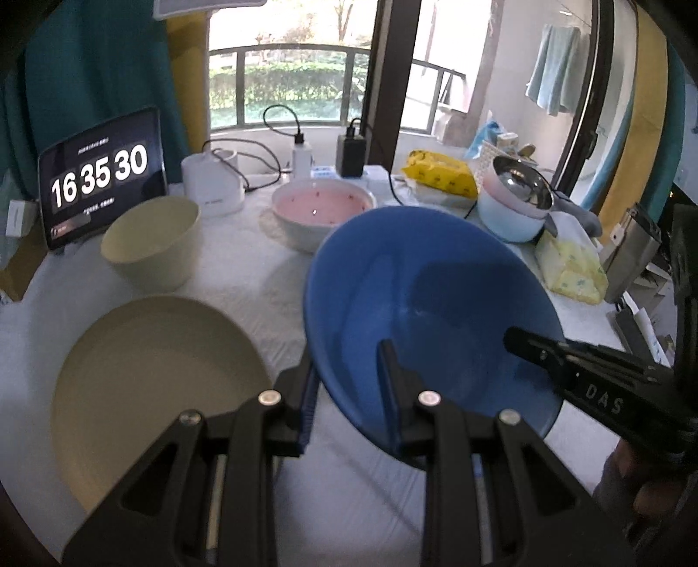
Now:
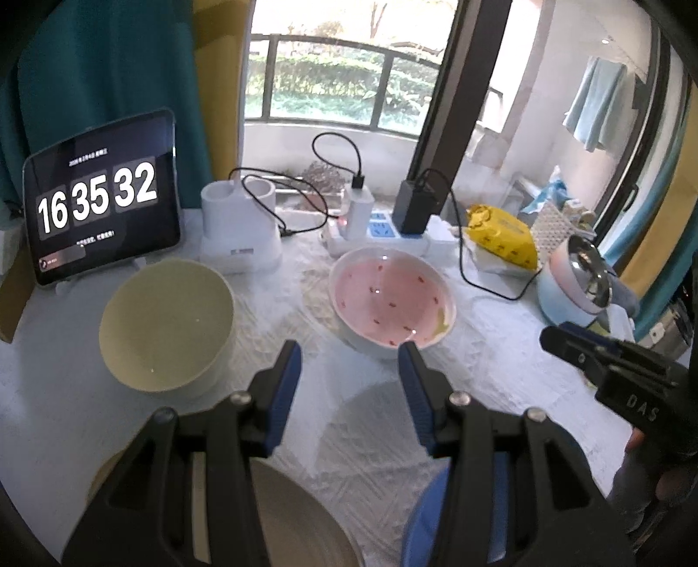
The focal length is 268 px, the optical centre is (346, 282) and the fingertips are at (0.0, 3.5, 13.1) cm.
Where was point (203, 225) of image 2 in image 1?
[184, 191]
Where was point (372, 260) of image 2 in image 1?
[310, 187]
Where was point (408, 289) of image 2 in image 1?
[343, 207]
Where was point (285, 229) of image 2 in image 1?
[248, 186]
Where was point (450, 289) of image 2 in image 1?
[374, 199]
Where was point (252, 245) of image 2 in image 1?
[221, 197]
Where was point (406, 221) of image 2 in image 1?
[343, 165]
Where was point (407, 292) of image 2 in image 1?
[342, 210]
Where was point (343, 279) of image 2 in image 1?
[286, 202]
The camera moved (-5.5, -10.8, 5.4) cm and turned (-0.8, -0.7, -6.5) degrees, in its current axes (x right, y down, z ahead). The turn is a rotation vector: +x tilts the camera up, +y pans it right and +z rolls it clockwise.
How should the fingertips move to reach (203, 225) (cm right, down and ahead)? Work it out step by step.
In image 1: (184, 191)
Lens distortion: too large to triangulate
Depth by eye ≈ 28.9 cm
Right of the camera ≈ -17.4 cm
Down from the camera ≈ -6.9 cm
Offset = (right, down, depth) - fingertips = (-17.4, -6.9, 28.9) - (0.0, 3.5, 13.1) = (-17.4, -10.4, 15.8) cm
Between the fingers? no
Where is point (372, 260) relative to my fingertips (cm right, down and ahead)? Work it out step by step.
In image 1: (310, 187)
Lens distortion: too large to triangulate
Depth by eye ≈ 27.4 cm
Right of the camera = (x - centre x) * depth / focal length = (372 - 346) * 27.4 / 268 = 2.7 cm
Down from the camera = (y - centre y) * depth / focal length = (260 - 282) * 27.4 / 268 = -2.2 cm
Offset = (right, down, depth) - fingertips = (2.7, -2.2, 27.4) - (0.0, 3.5, 13.1) = (2.7, -5.7, 14.3) cm
Between the fingers? no
